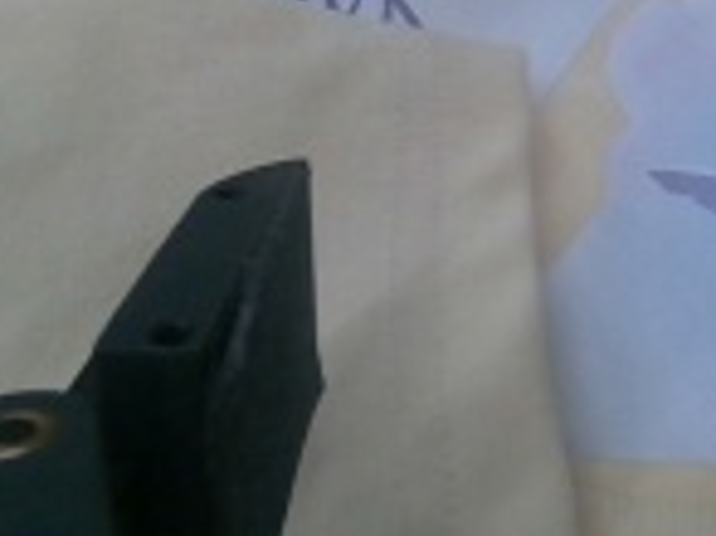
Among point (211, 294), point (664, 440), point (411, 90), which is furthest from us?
point (411, 90)

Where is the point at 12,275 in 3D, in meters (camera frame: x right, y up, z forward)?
(-0.038, 0.000, 0.122)

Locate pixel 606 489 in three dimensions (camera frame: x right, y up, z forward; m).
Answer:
(0.029, -0.026, 0.124)

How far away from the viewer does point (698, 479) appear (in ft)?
0.409

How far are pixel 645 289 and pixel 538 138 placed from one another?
0.028 m

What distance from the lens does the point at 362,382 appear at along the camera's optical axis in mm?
125

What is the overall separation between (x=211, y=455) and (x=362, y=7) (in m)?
0.107

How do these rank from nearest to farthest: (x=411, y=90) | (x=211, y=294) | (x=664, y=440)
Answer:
1. (x=211, y=294)
2. (x=664, y=440)
3. (x=411, y=90)

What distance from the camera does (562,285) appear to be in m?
0.139

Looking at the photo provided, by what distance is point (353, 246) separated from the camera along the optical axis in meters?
0.130

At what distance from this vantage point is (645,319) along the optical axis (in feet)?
0.446

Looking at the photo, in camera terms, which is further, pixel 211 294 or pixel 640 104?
pixel 640 104

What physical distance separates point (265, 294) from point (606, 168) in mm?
80

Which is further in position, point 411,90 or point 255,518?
point 411,90

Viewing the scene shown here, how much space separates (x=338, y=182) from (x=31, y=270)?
3.8 centimetres

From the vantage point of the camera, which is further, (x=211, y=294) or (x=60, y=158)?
(x=60, y=158)

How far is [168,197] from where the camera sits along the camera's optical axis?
0.126 meters

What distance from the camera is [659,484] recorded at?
12.4 centimetres

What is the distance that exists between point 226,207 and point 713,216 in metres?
0.080

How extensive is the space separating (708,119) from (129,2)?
3.34 inches

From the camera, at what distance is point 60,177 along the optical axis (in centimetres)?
13.2

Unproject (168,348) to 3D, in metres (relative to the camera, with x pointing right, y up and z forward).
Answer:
(-0.012, -0.005, 0.071)

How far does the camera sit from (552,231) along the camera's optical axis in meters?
0.143
